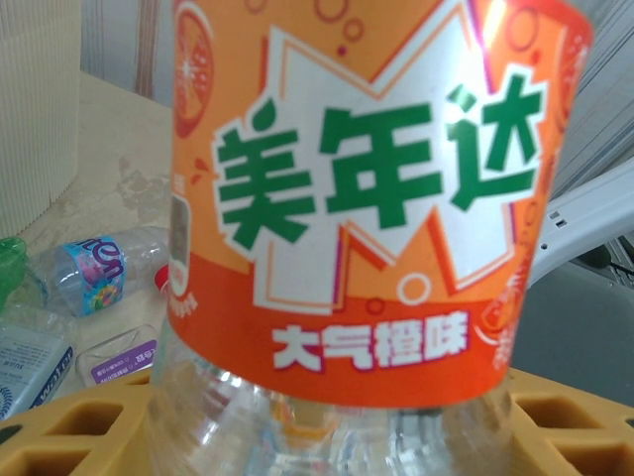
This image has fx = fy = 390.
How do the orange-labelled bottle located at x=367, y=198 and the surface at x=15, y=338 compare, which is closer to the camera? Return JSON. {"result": "orange-labelled bottle located at x=367, y=198"}
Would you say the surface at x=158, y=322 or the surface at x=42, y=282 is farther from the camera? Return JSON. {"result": "surface at x=158, y=322"}
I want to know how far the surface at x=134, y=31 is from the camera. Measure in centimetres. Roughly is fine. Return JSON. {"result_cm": 62}
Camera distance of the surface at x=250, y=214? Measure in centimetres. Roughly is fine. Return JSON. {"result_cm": 5}
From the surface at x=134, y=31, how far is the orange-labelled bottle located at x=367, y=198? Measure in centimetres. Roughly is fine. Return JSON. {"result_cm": 72}
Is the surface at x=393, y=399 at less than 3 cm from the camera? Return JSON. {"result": false}
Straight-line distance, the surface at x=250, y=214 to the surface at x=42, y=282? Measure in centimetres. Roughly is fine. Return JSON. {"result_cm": 35}
